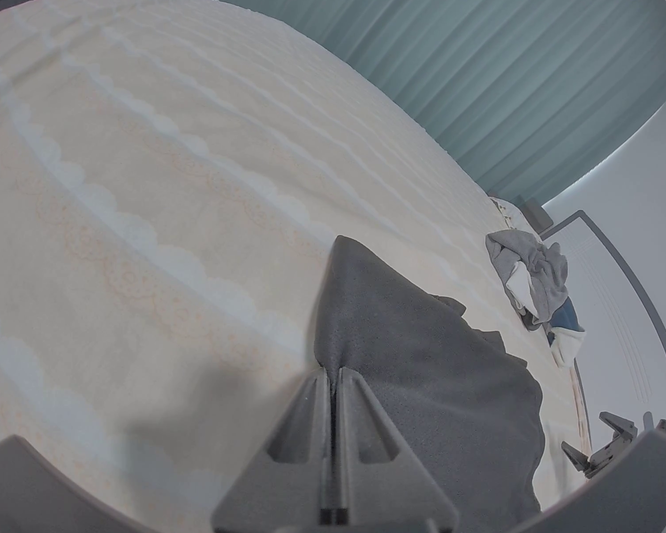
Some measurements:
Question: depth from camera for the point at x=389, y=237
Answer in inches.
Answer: 8.3 in

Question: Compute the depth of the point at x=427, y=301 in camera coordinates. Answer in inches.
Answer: 6.1 in

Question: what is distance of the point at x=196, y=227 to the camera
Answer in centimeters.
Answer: 10.6 cm

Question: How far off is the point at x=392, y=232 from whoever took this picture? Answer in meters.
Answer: 0.220 m

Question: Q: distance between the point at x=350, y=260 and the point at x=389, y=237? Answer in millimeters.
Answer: 85 mm

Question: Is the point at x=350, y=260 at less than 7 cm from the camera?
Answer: nope

